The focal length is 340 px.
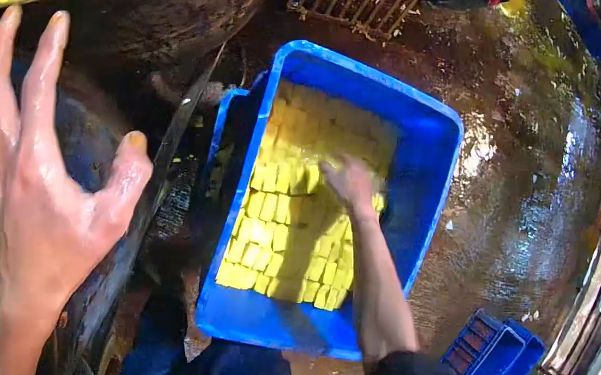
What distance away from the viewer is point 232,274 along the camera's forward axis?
64.9cm

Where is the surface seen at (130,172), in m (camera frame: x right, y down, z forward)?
(-0.089, -0.008, 0.162)

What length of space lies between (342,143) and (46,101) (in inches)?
23.85

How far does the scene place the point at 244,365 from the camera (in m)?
0.529

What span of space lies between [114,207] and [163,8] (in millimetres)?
219

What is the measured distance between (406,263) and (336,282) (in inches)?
6.52

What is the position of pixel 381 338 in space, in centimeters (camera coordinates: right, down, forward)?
(10.9, 18.8, 38.8)

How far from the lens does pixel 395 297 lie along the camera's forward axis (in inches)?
16.36

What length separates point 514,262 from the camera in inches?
65.23

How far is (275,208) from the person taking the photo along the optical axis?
0.655m

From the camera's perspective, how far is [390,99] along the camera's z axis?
654 mm

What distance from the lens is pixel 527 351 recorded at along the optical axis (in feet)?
4.843

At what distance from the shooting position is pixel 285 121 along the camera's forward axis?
653 mm

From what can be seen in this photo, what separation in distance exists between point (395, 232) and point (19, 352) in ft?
2.138

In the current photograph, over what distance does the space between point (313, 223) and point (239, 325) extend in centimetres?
25.2

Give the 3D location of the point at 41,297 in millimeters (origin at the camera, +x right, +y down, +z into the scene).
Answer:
(-133, 59, 130)

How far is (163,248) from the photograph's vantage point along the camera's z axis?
1.124 meters
